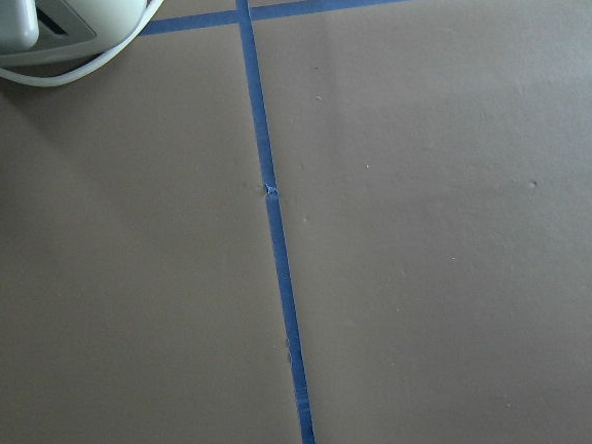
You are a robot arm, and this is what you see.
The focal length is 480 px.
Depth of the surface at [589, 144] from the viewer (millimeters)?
381 mm
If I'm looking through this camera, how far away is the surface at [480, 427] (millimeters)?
378 mm
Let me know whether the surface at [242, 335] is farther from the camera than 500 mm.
No
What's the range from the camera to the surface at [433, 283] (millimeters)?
374 mm
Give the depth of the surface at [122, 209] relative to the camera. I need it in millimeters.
358 mm
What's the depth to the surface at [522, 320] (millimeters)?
379 mm
